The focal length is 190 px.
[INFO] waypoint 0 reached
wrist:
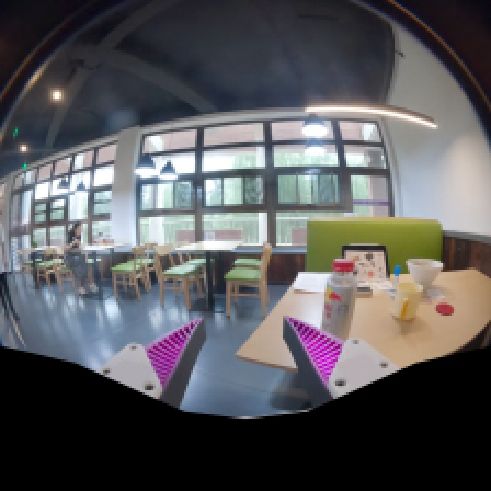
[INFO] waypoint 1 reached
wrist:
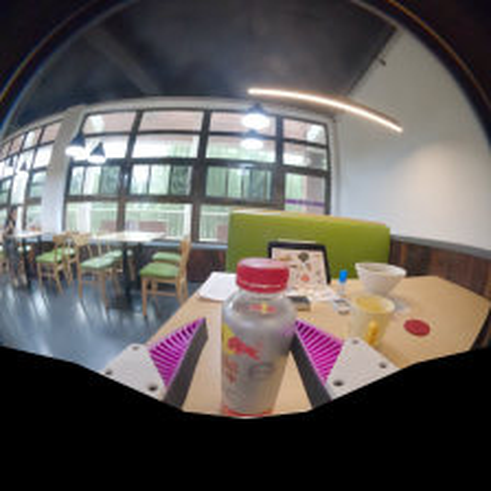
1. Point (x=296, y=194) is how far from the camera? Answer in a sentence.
Point (x=296, y=194) sits 3.05 meters from the camera.
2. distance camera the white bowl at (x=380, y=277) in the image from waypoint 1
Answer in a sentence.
The estimated depth of the white bowl at (x=380, y=277) in the image from waypoint 1 from the camera is 0.49 meters.
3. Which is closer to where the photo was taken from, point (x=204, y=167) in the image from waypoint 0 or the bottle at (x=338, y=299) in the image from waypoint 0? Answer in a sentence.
Of point (x=204, y=167) in the image from waypoint 0 and the bottle at (x=338, y=299) in the image from waypoint 0, the one in front from the camera's view is the bottle at (x=338, y=299) in the image from waypoint 0.
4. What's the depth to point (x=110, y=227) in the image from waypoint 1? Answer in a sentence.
Along the camera's viewing axis, point (x=110, y=227) in the image from waypoint 1 is 2.65 meters out.
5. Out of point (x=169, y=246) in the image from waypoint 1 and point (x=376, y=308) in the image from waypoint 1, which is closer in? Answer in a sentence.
Comparing how far point (x=169, y=246) in the image from waypoint 1 and point (x=376, y=308) in the image from waypoint 1 are from the camera, the nearer is point (x=376, y=308) in the image from waypoint 1.
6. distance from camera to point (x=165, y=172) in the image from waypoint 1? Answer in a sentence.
The distance from the camera to point (x=165, y=172) in the image from waypoint 1 is 2.74 meters.
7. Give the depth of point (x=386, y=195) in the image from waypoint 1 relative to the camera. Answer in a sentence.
Measured from the camera, point (x=386, y=195) in the image from waypoint 1 is 1.59 meters away.
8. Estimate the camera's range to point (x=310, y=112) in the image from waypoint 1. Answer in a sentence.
In camera coordinates, point (x=310, y=112) in the image from waypoint 1 has a depth of 2.61 meters.
